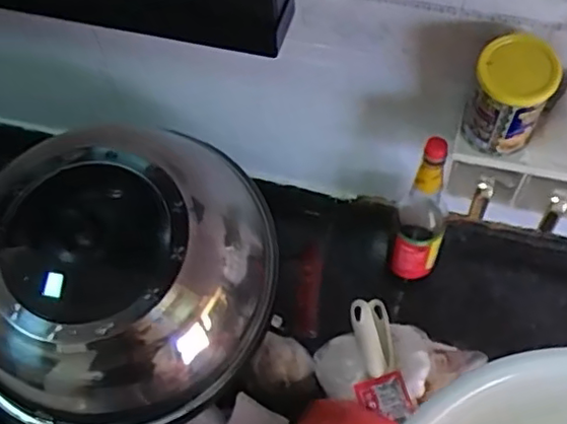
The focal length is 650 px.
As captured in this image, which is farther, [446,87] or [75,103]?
[75,103]

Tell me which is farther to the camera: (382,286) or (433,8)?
(382,286)

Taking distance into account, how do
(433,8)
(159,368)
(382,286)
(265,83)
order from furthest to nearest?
(382,286) > (265,83) > (159,368) > (433,8)

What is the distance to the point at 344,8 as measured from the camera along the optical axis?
68.3 cm

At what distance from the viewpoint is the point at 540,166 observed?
2.221 feet

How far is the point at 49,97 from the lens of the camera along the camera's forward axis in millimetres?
963

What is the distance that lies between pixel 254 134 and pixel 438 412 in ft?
2.017

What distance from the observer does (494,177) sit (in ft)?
2.336

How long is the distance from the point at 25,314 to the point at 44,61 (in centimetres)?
36.2

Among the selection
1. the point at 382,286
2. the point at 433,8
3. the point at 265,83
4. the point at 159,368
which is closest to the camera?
the point at 433,8

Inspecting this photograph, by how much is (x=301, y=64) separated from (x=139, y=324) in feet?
1.146

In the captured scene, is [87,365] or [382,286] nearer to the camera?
[87,365]

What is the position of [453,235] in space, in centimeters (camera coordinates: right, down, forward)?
(24.4, 3.4, 93.0)

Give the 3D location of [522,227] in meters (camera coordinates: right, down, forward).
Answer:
(0.332, 0.022, 0.900)

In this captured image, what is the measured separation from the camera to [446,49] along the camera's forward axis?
2.280 feet

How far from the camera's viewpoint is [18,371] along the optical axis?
71.5 cm

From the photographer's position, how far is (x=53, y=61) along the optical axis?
0.860 metres

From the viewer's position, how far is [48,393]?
0.711 meters

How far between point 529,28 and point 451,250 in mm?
393

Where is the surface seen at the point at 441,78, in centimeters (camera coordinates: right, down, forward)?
(18.0, -15.2, 73.9)

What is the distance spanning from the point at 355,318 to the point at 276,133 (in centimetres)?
27.4

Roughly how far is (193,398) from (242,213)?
0.240 meters

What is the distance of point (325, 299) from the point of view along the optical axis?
0.956 m
